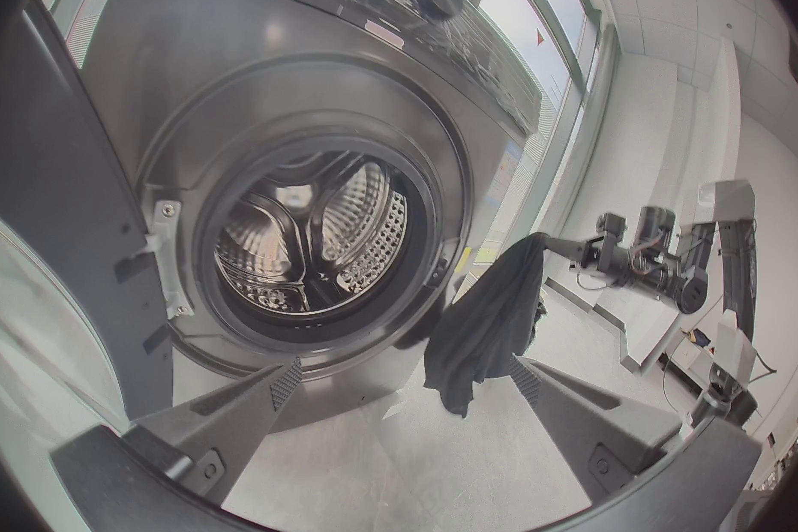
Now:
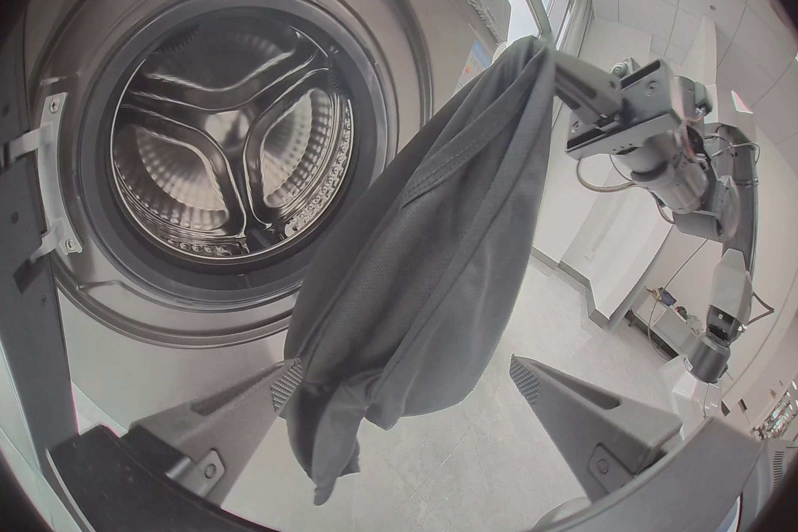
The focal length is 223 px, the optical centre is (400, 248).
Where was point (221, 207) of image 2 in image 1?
[285, 258]
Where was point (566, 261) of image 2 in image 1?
[601, 304]
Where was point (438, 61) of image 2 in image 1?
[477, 166]
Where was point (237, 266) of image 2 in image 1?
[308, 320]
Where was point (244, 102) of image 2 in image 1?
[311, 177]
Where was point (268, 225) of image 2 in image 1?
[322, 275]
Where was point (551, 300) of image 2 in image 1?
[582, 346]
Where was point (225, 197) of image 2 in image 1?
[289, 251]
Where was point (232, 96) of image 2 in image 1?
[301, 172]
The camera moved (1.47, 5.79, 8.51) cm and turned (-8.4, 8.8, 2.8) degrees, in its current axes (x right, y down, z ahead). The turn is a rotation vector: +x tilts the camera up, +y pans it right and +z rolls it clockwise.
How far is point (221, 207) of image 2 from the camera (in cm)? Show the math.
Same point in image 1: (285, 258)
Lens distortion: too large to triangulate
Estimated depth ≈ 40.3 cm
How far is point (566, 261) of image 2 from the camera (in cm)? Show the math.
Same point in image 1: (601, 304)
Lens distortion: too large to triangulate
Estimated depth ≈ 220.1 cm
